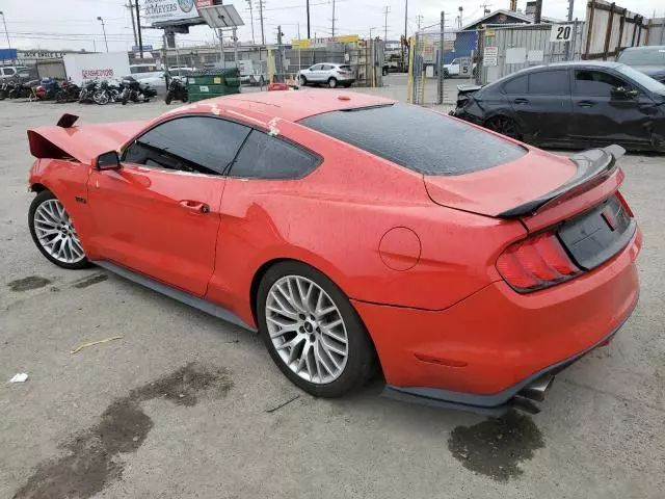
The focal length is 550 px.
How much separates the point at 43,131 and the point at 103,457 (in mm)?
3065

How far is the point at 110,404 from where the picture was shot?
2.83m

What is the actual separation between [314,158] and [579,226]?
49.3 inches

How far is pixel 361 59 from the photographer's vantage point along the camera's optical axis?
3222cm

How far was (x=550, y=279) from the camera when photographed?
7.13ft

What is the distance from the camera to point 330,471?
2340 mm

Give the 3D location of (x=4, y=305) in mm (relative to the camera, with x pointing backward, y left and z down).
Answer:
(-4082, 2419, 410)

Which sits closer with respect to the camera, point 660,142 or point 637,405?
point 637,405

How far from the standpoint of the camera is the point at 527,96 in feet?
29.9

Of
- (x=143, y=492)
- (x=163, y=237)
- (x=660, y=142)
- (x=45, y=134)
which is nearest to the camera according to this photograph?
(x=143, y=492)

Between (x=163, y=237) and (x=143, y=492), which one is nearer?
(x=143, y=492)

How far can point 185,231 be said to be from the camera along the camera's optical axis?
3234 millimetres

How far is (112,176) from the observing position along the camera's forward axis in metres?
3.74

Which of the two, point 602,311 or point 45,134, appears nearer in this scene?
point 602,311

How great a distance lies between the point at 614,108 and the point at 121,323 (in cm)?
773

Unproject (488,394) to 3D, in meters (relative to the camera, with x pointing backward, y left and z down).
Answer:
(-2.22, -0.63, 0.58)

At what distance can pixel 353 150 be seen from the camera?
8.67 feet

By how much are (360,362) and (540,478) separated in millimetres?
879

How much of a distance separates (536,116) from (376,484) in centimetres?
806

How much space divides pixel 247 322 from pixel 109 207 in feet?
4.83

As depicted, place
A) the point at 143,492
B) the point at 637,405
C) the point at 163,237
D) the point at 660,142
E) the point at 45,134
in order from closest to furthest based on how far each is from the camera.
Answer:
the point at 143,492
the point at 637,405
the point at 163,237
the point at 45,134
the point at 660,142

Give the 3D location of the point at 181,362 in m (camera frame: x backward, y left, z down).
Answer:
(-3.23, 0.88, 0.66)

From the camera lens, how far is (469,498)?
2166 millimetres
